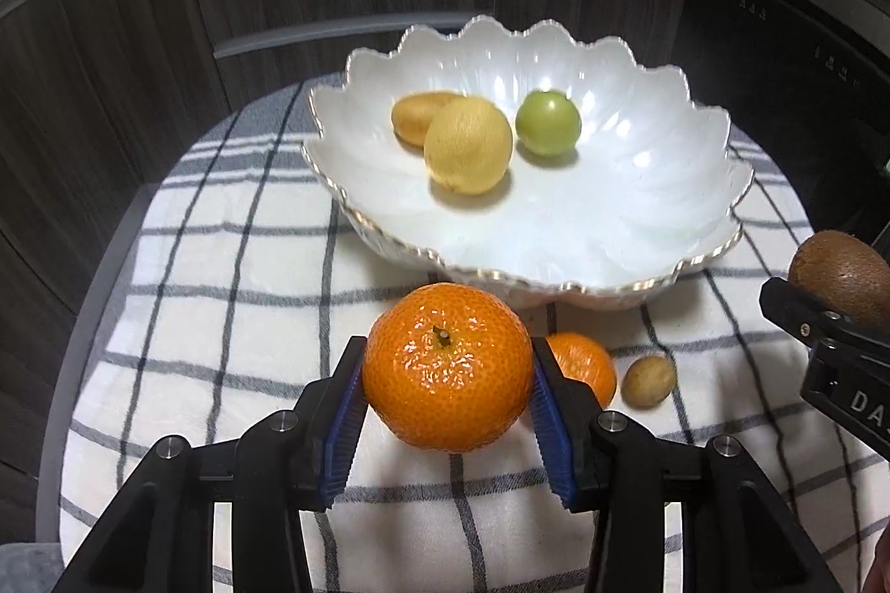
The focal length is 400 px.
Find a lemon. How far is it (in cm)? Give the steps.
Pixel: (468, 147)
Opposite edges: (428, 131), (509, 158)
Apparent size = √((509 - 428)² + (158 - 131)²) = 85 px
Physical size ≈ 5.1 cm
Distance from the camera = focal length · physical size / apparent size = 400 · 5.1 / 85 = 24.0 cm
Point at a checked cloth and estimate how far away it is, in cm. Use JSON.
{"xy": [243, 288], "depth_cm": 21.9}
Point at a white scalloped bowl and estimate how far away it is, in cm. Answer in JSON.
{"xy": [601, 229], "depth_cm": 24.1}
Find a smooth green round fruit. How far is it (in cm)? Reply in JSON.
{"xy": [547, 118], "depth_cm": 25.5}
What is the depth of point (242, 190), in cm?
27.7
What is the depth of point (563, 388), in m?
0.086
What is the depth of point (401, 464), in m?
0.159
